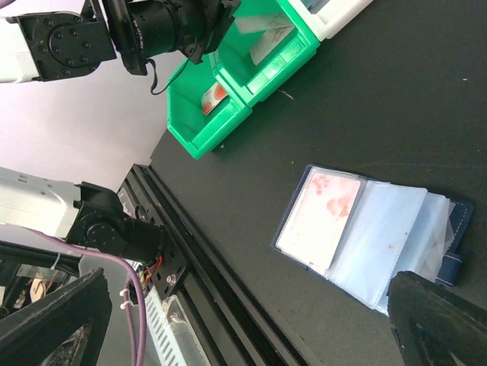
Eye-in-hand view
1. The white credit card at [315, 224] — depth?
28.8 centimetres
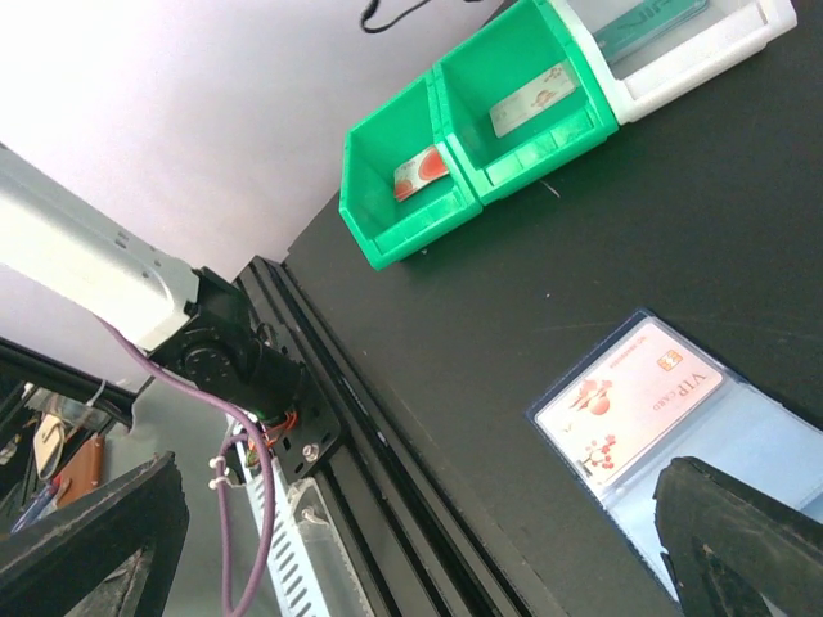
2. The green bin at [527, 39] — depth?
49.2 centimetres
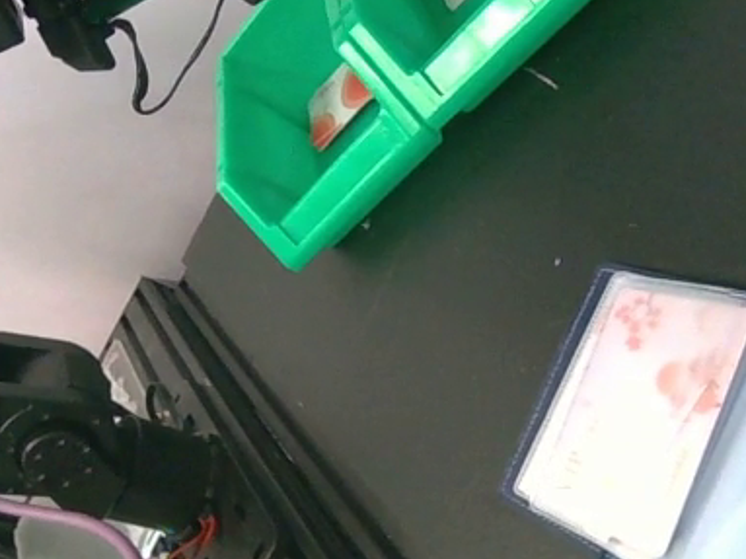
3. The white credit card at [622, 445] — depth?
26.9 centimetres
